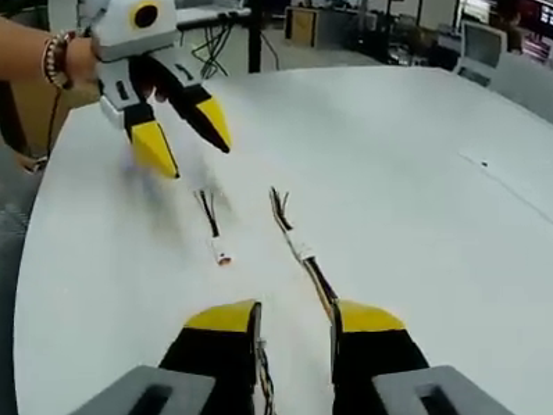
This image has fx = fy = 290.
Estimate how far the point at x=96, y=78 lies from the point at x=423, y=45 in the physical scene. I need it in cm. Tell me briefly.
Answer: I get 511.7 centimetres.
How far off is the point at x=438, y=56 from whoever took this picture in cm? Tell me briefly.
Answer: Its depth is about 354.5 centimetres.
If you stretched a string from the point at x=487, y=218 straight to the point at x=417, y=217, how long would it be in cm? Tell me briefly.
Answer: That's roughly 9.4 centimetres.
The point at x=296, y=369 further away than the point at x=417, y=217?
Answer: Nope.
